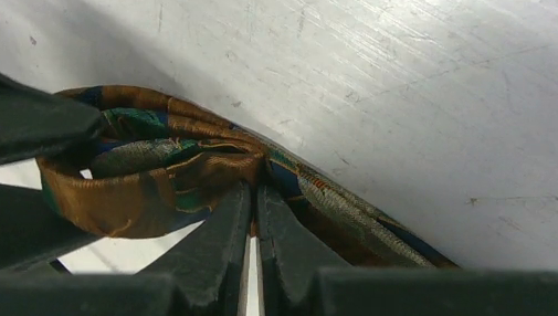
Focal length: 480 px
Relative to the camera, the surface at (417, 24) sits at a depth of 9.8 centimeters.
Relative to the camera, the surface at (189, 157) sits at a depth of 14.5 centimeters.
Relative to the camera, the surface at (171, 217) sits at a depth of 14.6 centimeters.
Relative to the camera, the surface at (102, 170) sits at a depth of 14.7 centimeters.
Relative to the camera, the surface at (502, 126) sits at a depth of 9.9 centimeters.
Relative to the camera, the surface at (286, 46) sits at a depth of 12.2 centimeters.
